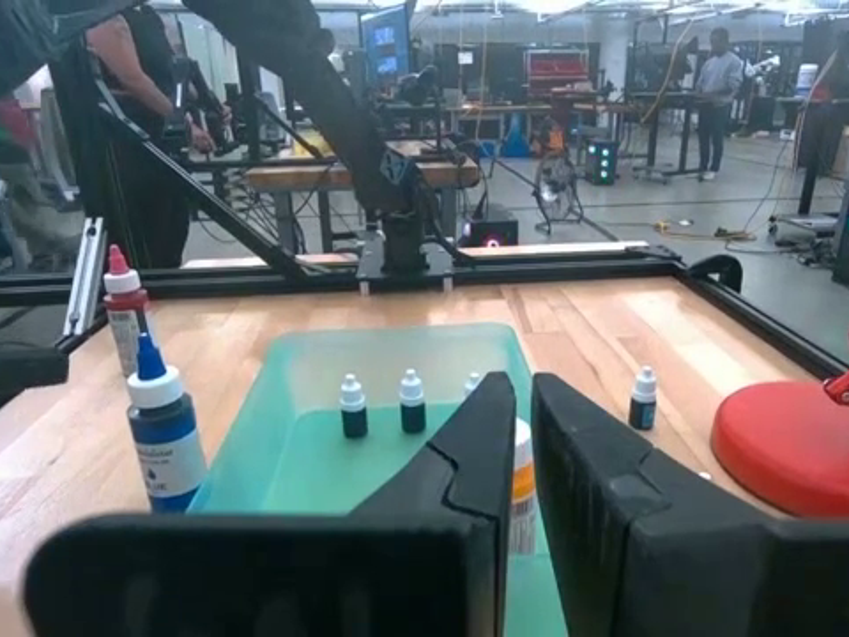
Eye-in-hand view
Determine the lateral and vertical displacement of the end effector required to align it with the red lamp seen at (825, 445) in the gripper's frame. (in centimeters) No need to be exact.

right: 22 cm, down: 15 cm

Please estimate how far the tall blue bottle seen at (160, 414) lies ahead of the gripper tips along its pointing axis. (in centimeters) No need to be exact.

15 cm

What is the forward (approach-axis) distance from the jaw tips to the red lamp seen at (825, 445), in centimeters? No need to be exact.

22 cm

Where's the tall blue bottle seen at (160, 414) relative to the claw, left or right?

left

